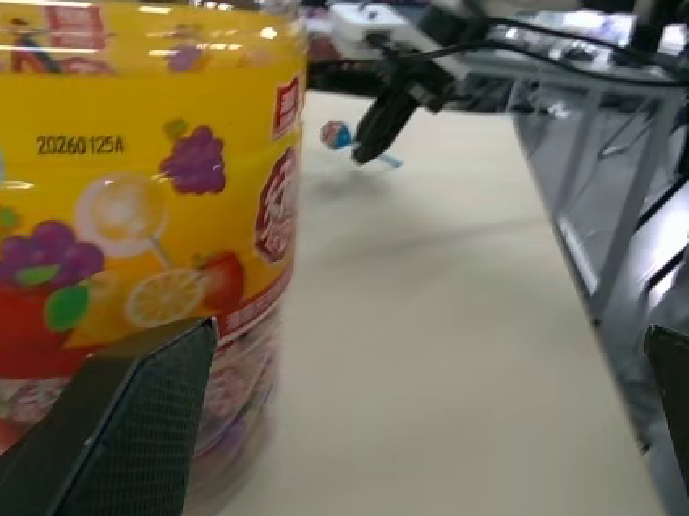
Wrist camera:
1. What's the depth of the point at (424, 38) in this frame?
[a] 47.6 centimetres
[b] 88.1 centimetres
[c] 163.3 centimetres
[d] 25.7 centimetres
a
2. I want to know how far the point at (211, 125) is from the camera.
[a] 9.6 centimetres
[b] 14.5 centimetres
b
3. distance from camera to the point at (684, 28)?
[a] 38.4 centimetres
[b] 6.5 centimetres
[c] 11.7 centimetres
[d] 21.2 centimetres
a
4. How far away from the viewer does the point at (196, 49) sit?
[a] 8.8 centimetres
[b] 13.9 centimetres
b
5. What's the depth to the point at (28, 335)?
[a] 14.6 centimetres
[b] 8.4 centimetres
a
6. From this vantage point, how far off is the point at (118, 358)?
[a] 7.8 centimetres
[b] 14.4 centimetres
a
7. Work out how far the point at (28, 335) is from the point at (424, 38).
[a] 72.7 centimetres
[b] 39.7 centimetres
b
8. Checking: how far is the point at (211, 125) from the point at (196, 49)?
1.6 centimetres
